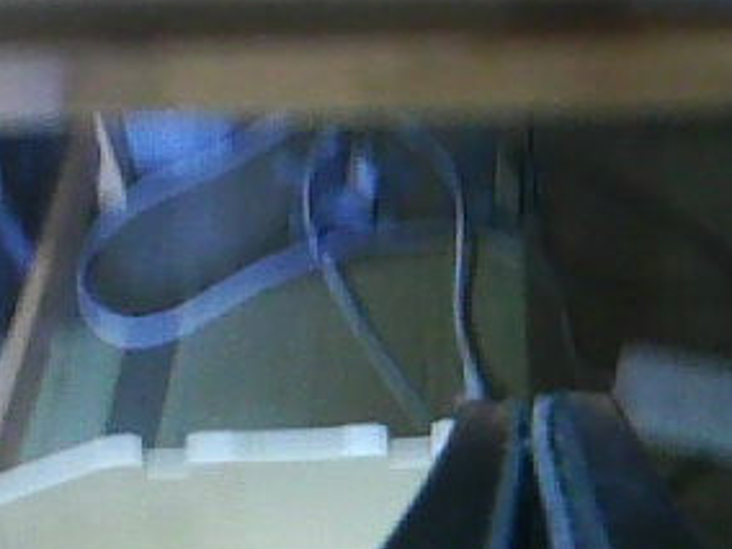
what is distance of the surface at x=192, y=328 to the camera 1.37 m
What depth would a depth sensor at the camera report for the surface at x=408, y=207? 1.45 m
Which is farther away in this picture, the surface at x=243, y=143 or the surface at x=728, y=37? The surface at x=243, y=143
Need depth of the surface at x=375, y=204 from the camera. 1.45 m
